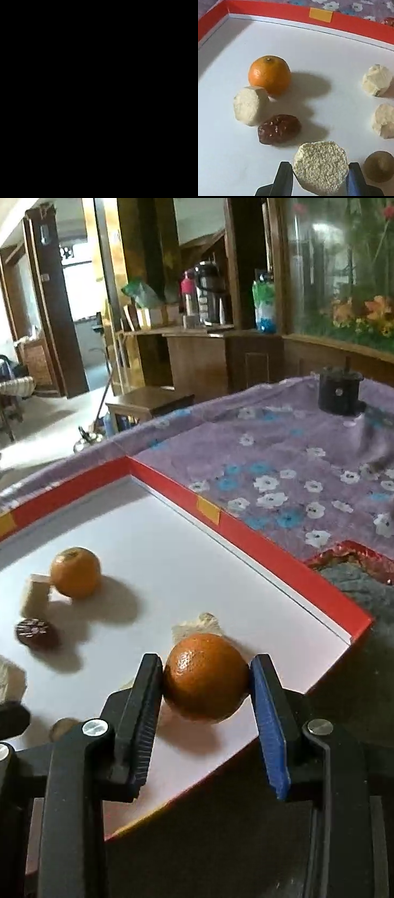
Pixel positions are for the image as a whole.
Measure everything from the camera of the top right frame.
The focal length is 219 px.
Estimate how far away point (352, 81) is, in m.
0.193
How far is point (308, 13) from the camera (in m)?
0.221
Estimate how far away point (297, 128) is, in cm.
15.2
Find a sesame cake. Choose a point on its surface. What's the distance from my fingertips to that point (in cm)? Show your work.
Where the fingertips would meet: pixel (317, 174), depth ≈ 13.1 cm
Sesame cake: pixel (320, 172), depth ≈ 11.2 cm
Ahead = object depth − fingertip depth = 11.2 − 13.1 = -1.9 cm
Right of the fingertips ≈ 0.1 cm
Down from the fingertips ≈ -0.6 cm
Straight-line distance = √(ahead² + right² + down²) = √((-1.9)² + 0.1² + (-0.6)²) = 2.0 cm
